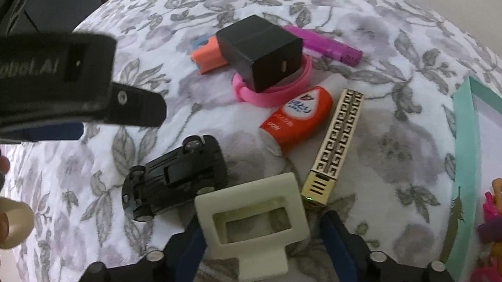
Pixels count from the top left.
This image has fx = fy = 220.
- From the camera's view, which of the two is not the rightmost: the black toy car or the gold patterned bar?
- the black toy car
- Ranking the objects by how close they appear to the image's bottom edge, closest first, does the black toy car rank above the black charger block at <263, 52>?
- yes
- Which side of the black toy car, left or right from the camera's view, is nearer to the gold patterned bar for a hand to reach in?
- right
